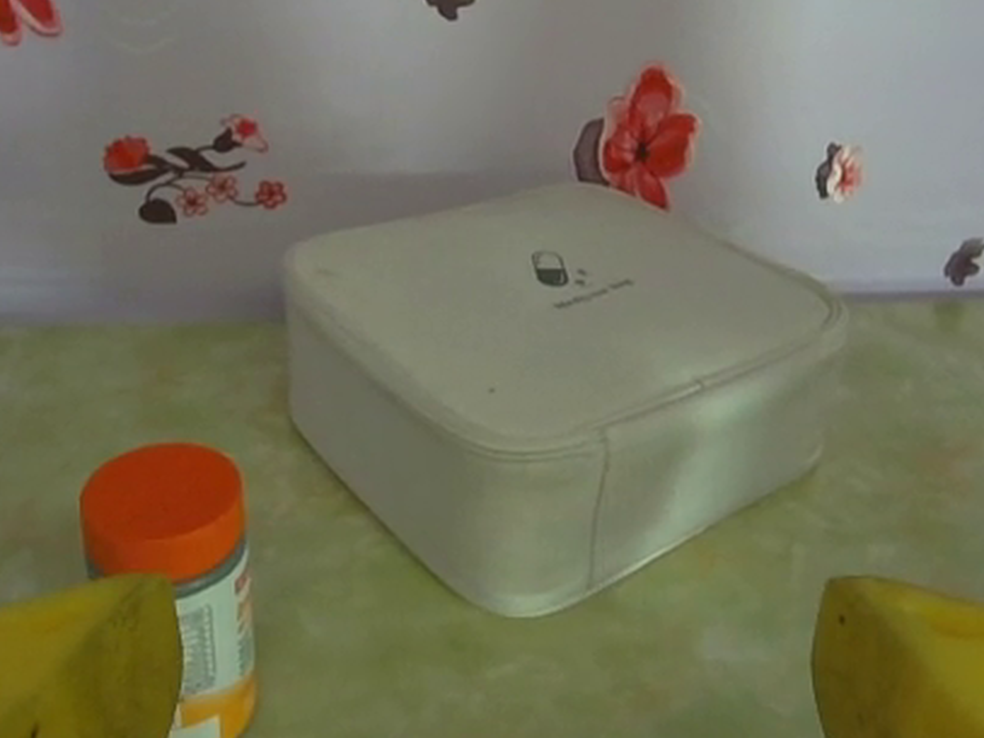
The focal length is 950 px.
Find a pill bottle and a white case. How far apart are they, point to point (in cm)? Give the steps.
Pill bottle: pixel (168, 511), depth ≈ 30.3 cm
White case: pixel (562, 390), depth ≈ 41.2 cm
Difference in the image plane ≈ 13.7 cm
Depth difference = 41.2 − 30.3 = 10.9 cm
Distance = √(difference in the image plane² + depth difference²) = √(13.7² + 10.9²) = 17.5 cm
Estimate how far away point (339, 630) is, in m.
0.40
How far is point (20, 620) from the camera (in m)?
0.08
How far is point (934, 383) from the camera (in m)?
0.62
